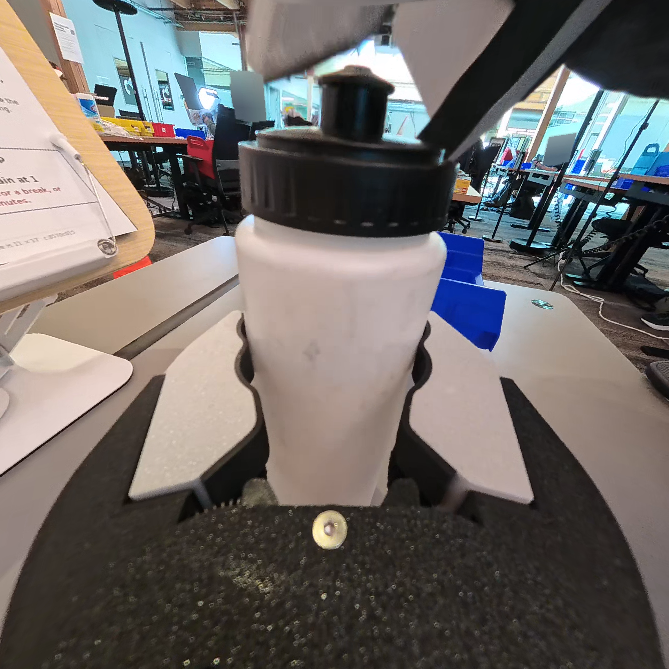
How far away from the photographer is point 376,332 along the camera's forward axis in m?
0.083

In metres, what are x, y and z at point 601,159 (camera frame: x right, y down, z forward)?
(3.749, -2.459, 3.935)

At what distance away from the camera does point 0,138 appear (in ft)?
0.594

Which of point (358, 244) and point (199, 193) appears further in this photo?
point (199, 193)

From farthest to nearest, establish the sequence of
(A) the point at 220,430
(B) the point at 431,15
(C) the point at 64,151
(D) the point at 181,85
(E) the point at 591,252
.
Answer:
(D) the point at 181,85
(E) the point at 591,252
(C) the point at 64,151
(B) the point at 431,15
(A) the point at 220,430

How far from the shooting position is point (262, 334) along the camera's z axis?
0.093 meters

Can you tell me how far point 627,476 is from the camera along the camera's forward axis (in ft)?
0.765

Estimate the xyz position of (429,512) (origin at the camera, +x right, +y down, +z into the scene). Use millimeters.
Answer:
(17, 32, 51)

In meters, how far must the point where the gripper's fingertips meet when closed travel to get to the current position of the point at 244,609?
0.115

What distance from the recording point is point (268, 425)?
0.120m

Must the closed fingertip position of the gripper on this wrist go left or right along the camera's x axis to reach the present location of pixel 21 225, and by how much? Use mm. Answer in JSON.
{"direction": "left", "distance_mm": 196}

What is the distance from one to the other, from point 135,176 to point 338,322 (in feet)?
18.090

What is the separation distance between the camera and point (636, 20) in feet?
0.487

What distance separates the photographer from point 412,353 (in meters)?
0.101

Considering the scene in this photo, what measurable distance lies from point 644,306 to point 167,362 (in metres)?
3.277

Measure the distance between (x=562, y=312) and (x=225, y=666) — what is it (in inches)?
24.06

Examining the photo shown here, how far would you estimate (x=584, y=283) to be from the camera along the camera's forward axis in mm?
2513

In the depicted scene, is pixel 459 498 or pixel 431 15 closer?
pixel 459 498

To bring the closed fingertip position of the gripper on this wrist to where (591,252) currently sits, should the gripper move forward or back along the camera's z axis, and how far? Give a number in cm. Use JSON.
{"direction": "forward", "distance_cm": 246.9}

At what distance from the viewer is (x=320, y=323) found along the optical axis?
0.080 m

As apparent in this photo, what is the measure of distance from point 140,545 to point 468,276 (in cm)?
50.6

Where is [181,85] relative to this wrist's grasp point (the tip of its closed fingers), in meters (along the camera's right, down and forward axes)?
(-1.645, -2.671, 2.875)

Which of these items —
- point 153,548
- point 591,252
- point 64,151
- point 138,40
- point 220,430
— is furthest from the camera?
point 138,40

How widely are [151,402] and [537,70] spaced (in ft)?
0.530

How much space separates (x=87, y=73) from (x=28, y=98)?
6383 mm

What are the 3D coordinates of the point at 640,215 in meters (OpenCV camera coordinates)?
(2.483, -0.963, 2.279)
